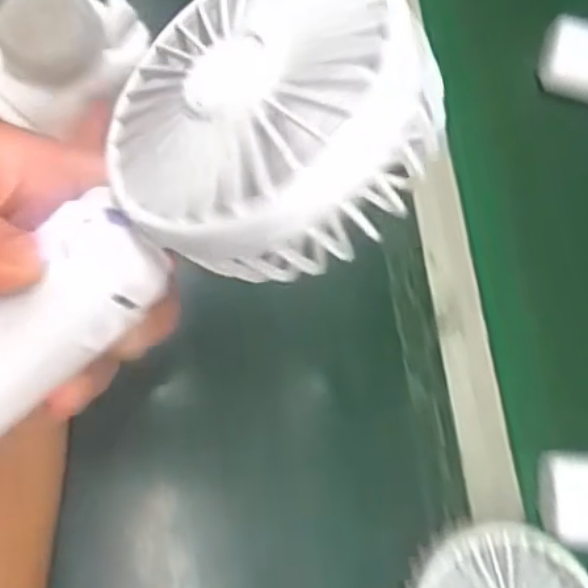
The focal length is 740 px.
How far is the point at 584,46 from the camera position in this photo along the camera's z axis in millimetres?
485

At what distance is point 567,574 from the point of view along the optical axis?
39.6cm

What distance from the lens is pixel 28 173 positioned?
8.29 inches

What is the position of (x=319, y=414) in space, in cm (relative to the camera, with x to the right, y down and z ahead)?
(1.2, 6.8, 45.1)

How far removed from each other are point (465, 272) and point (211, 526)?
0.213 metres

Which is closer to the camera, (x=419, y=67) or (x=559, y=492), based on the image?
(x=419, y=67)

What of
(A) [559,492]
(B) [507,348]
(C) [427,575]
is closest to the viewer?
(C) [427,575]

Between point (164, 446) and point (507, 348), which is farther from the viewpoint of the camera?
point (507, 348)

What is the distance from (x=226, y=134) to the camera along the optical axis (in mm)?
176

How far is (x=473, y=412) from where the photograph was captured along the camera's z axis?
460mm

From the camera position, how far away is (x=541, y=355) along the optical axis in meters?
0.540

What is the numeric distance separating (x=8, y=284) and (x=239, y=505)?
28.5 cm

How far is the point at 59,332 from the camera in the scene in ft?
0.642

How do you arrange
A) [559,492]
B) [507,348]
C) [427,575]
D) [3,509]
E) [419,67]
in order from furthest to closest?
[507,348], [559,492], [427,575], [3,509], [419,67]

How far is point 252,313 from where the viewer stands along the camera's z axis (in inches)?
17.79

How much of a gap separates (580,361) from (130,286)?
41.3 centimetres

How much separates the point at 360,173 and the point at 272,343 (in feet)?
0.962

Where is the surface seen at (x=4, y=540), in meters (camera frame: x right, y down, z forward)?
(-0.136, 0.114, 0.341)

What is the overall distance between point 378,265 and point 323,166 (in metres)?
0.270

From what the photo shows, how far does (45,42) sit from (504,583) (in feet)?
1.080

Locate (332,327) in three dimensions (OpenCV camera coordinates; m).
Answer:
(0.020, 0.018, 0.447)

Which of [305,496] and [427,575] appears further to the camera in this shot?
[305,496]

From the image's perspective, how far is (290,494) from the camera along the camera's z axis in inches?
17.60
